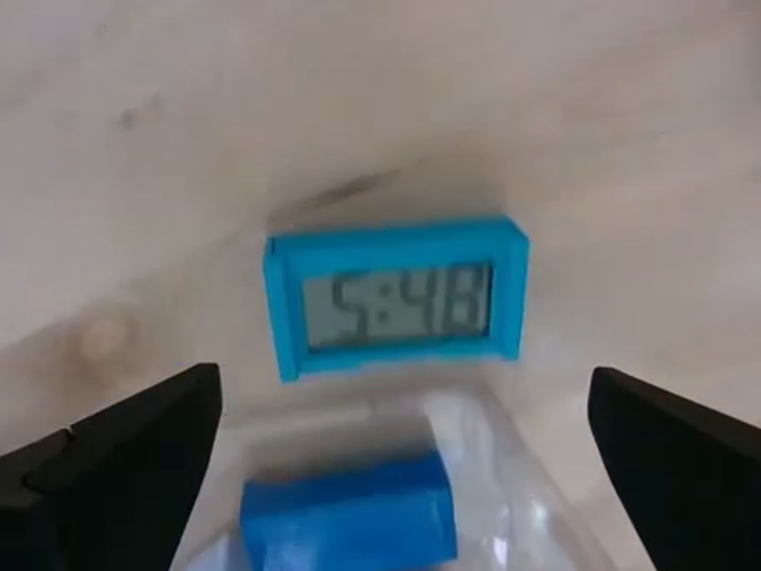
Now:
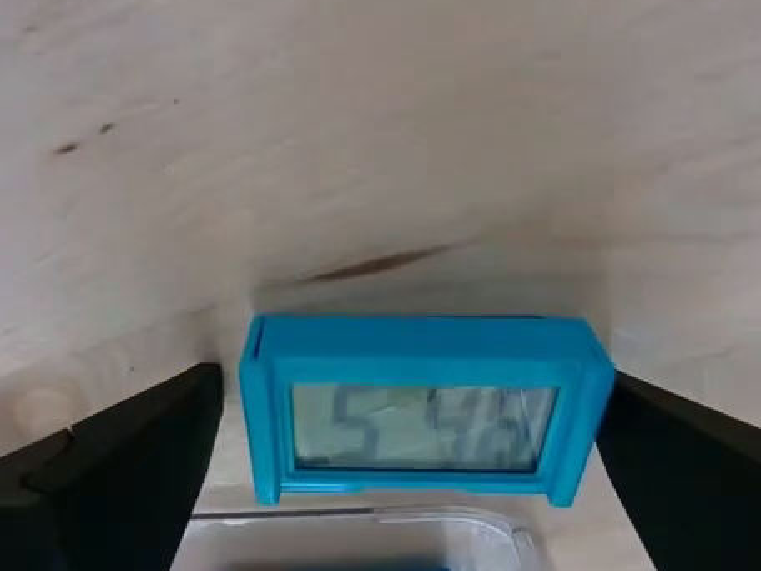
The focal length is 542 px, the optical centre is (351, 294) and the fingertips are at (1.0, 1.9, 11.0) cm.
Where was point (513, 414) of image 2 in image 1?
[464, 288]
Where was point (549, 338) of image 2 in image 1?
[479, 221]
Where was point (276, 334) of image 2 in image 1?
[285, 245]
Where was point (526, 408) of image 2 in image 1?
[473, 282]
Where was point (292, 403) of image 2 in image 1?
[303, 294]
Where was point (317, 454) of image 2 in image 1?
[324, 339]
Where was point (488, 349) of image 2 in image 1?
[438, 239]
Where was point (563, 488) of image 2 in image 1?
[509, 344]
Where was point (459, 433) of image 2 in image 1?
[427, 307]
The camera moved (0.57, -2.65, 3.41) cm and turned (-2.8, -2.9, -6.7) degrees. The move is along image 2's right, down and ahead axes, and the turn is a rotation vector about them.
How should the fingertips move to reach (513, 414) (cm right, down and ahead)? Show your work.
In image 1: (464, 288)
Lens distortion: small
Corrected for the turn = (464, 288) rotated by (2.8, 2.9, 6.7) degrees = (495, 276)
Shift in y = 276 - 414 = -138 px
Pixels from centre = 276 - 294 = -18 px
Depth = (focal length * move down - pixels from centre * move ahead) / shift = (542 * (-2.65) - (-18) * 3.41) / (-138) = (-1436.3 - (-61.38)) / (-138) = -1374.92 / (-138) = 10.0 cm
Right of the camera = (x - centre x) * depth / focal length = (513 - 351) * 10.0 / 542 = 3.0 cm
Down from the camera = (y - centre y) * depth / focal length = (414 - 294) * 10.0 / 542 = 2.2 cm
From the fingertips = (right, down, depth) - fingertips = (3.0, 2.2, 10.0) - (1.0, 1.9, 11.0) = (2.0, 0.3, -1.0) cm
If I closed now, would that point be between the fingertips? yes
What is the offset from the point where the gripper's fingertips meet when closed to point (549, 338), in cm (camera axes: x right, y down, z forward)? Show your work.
In image 1: (479, 221)
Lens distortion: small
Corrected for the turn = (479, 221) rotated by (2.8, 2.9, 6.7) degrees = (519, 210)
Shift in y = 210 - 338 = -128 px
Pixels from centre = 210 - 294 = -84 px
Depth = (focal length * move down - pixels from centre * move ahead) / shift = (542 * (-2.65) - (-84) * 3.41) / (-128) = (-1436.3 - (-286.44)) / (-128) = -1149.86 / (-128) = 9.0 cm
Right of the camera = (x - centre x) * depth / focal length = (549 - 351) * 9.0 / 542 = 3.3 cm
Down from the camera = (y - centre y) * depth / focal length = (338 - 294) * 9.0 / 542 = 0.7 cm
From the fingertips = (right, down, depth) - fingertips = (3.3, 0.7, 9.0) - (1.0, 1.9, 11.0) = (2.3, -1.2, -2.0) cm
If I closed now, would that point be between the fingertips? maybe
